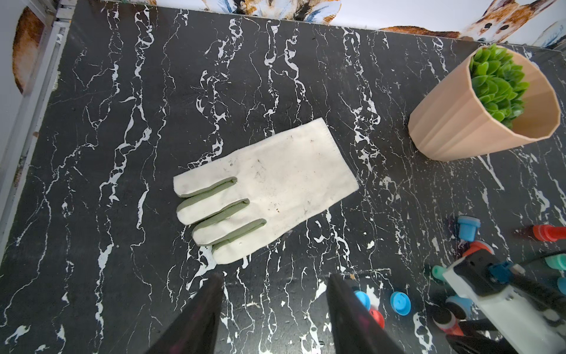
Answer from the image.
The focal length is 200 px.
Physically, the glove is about 23.4 cm in length.
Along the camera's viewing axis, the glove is 28.8 cm out.
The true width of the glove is 13.3 cm.
